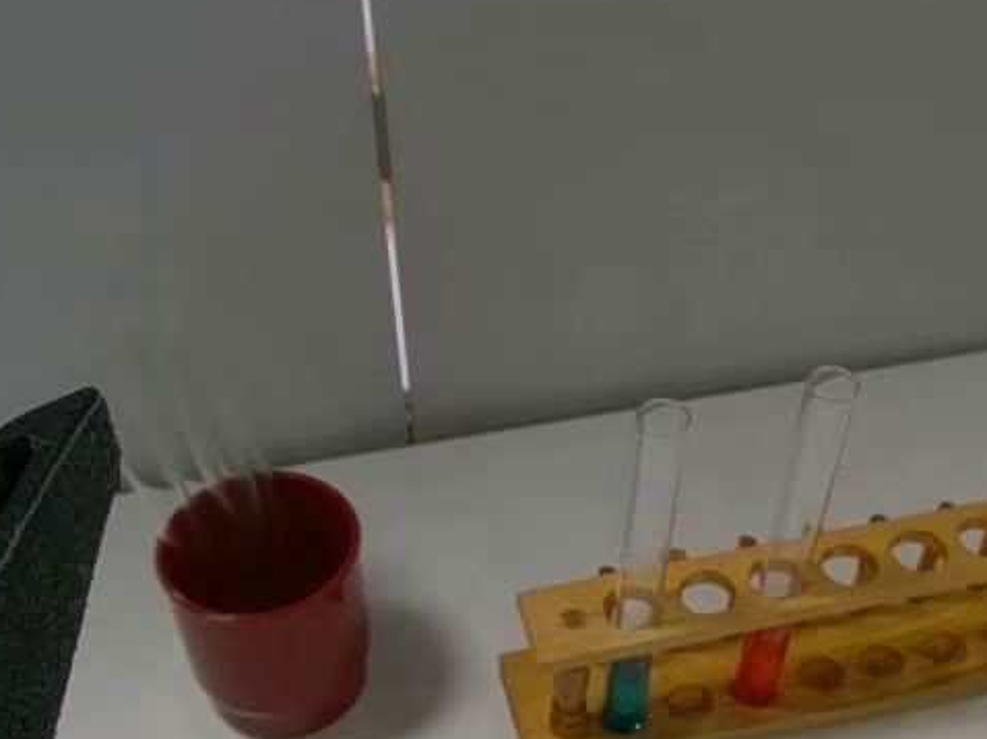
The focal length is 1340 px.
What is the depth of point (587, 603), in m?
0.50
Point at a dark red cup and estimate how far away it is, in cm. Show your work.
Position in the image: (257, 556)
Opposite edges: (231, 478), (324, 725)
Size in pixels = √((324 - 231)² + (725 - 478)²) = 264 px
Physical size ≈ 10.9 cm
Depth = focal length · physical size / size in pixels = 1340 · 10.9 / 264 = 55.3 cm
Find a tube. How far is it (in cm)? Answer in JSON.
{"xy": [835, 384], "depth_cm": 45.0}
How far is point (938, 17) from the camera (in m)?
0.60
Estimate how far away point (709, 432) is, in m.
0.68
